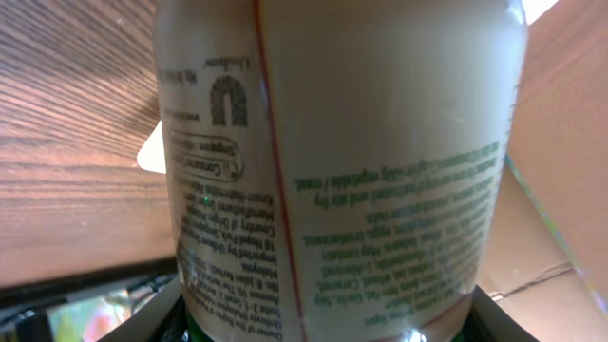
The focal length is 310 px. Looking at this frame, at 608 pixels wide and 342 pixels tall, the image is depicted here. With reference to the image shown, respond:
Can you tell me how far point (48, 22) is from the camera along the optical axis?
8.6 cm

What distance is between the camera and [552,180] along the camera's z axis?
714 millimetres

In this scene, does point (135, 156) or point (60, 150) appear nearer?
point (60, 150)

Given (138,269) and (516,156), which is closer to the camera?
(138,269)

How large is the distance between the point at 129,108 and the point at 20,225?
12.4 centimetres

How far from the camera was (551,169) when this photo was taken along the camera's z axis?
2.301 ft

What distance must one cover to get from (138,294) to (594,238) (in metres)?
0.902

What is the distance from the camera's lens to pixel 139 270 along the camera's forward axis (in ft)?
1.416

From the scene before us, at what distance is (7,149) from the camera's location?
123mm

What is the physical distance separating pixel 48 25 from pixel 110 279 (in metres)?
0.393

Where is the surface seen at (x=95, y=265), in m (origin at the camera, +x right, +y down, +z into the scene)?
(-0.236, 0.105, 0.343)

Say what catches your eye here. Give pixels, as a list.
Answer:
- green cap (197, 332)

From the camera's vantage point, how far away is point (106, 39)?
98mm

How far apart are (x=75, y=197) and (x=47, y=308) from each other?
22.9cm

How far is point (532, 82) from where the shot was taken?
0.523 meters

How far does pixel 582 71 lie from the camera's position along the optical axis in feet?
1.715

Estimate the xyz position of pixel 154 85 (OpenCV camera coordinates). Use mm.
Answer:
(-63, -36, 127)

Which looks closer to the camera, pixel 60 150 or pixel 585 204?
pixel 60 150
